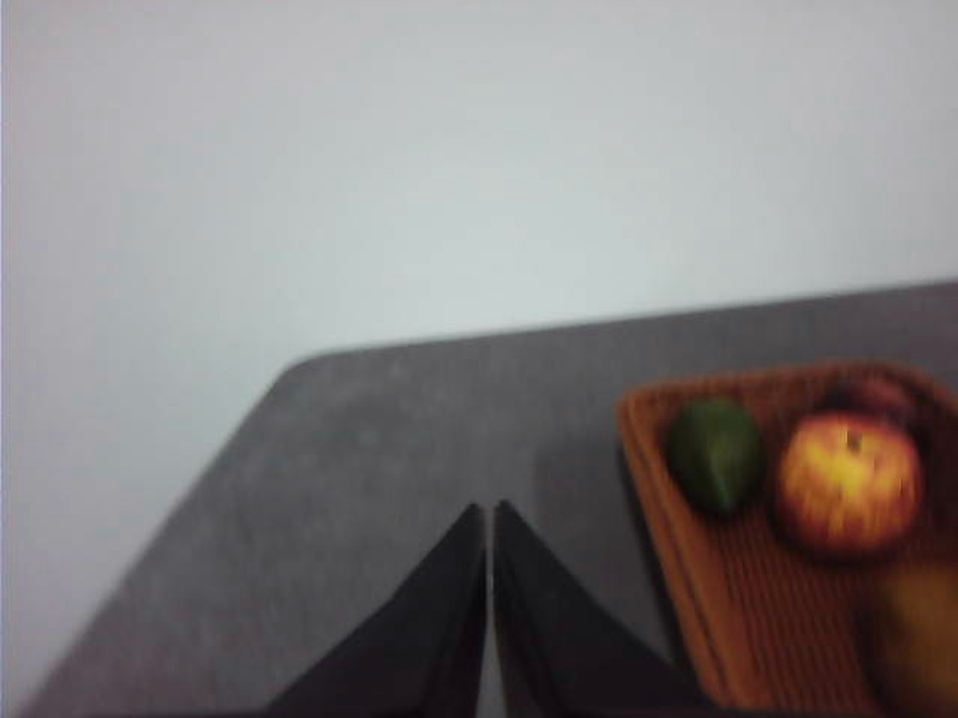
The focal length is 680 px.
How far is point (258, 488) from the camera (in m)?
0.524
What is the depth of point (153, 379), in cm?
76.6
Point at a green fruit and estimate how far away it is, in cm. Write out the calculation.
Location: (716, 453)
Endpoints: (714, 398), (714, 516)
Apparent span = 516 - 398 = 118 px
True span ≈ 7.2 cm
Depth = focal length × true span / apparent span = 680 × 7.2 / 118 = 41.5 cm
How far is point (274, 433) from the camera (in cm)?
61.2
